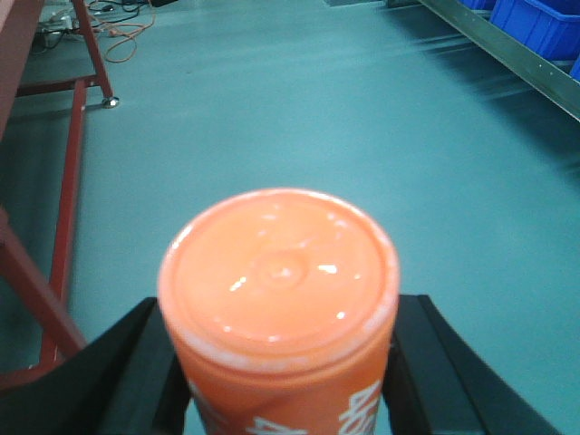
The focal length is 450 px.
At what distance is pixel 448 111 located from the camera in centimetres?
195.9

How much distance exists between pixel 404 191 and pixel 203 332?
1.598 meters

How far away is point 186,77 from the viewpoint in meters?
2.177

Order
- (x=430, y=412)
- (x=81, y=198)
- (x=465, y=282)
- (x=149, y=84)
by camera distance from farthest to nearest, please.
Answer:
(x=149, y=84) > (x=81, y=198) > (x=465, y=282) > (x=430, y=412)

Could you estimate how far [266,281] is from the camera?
10.3 cm

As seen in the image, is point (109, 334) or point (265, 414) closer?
point (265, 414)

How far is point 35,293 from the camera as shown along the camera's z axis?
2.815ft

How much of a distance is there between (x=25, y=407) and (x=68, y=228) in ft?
4.690

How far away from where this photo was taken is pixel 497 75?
2154mm

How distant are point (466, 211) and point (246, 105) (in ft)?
3.358

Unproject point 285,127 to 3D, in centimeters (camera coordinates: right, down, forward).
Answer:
(2.7, -29.8, 189.7)

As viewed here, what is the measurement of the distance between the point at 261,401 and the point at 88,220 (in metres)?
1.592

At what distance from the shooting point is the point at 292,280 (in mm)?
103

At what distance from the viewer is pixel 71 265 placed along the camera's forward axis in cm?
140.8

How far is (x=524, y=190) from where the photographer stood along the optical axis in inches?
63.79

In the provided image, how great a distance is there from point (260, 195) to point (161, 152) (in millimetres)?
1745

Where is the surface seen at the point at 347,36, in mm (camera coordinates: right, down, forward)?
(370, -876, 2446)

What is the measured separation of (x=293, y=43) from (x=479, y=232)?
4.727 ft

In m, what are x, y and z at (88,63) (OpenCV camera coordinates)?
(-0.957, -0.669, 2.257)

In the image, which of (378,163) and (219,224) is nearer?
(219,224)

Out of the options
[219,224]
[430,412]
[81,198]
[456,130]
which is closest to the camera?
[430,412]

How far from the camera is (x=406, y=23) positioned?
2.545m

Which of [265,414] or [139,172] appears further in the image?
[139,172]
